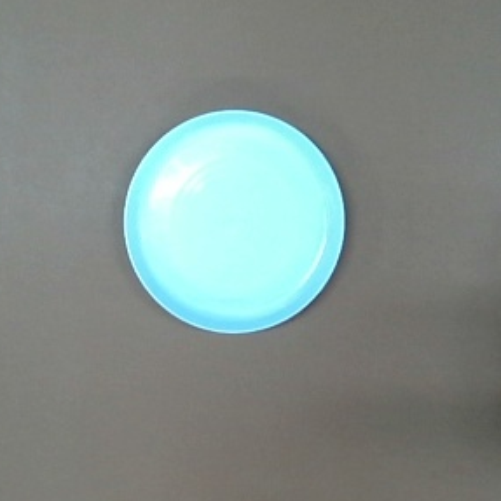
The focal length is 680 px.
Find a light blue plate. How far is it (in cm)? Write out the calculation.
Position in the image: (234, 208)
Opposite edges: (234, 110), (234, 332)
Size in pixels = 332 − 110 = 222 px
Physical size ≈ 18.5 cm
Distance = focal length × physical size ÷ size in pixels = 680 × 18.5 ÷ 222 = 56.7 cm
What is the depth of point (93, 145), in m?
0.58
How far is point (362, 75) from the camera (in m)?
0.56
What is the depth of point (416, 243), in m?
0.58
